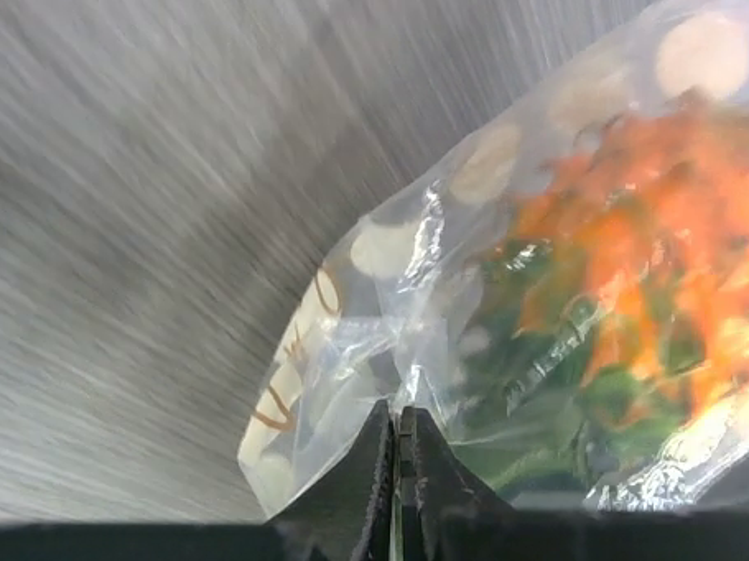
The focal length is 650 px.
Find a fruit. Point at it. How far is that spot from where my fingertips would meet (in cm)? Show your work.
Where the fingertips would meet: at (401, 423), depth: about 14.9 cm
Fruit: at (662, 278), depth: about 17.7 cm
Ahead = object depth - fingertip depth = 17.7 - 14.9 = 2.8 cm
Right of the fingertips: about 7.1 cm
Down from the fingertips: about -3.6 cm
Total distance = sqrt(ahead^2 + right^2 + down^2) = sqrt(2.8^2 + 7.1^2 + (-3.6)^2) = 8.4 cm
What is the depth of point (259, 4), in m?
0.177
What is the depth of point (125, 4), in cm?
15.0
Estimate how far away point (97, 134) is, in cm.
15.6
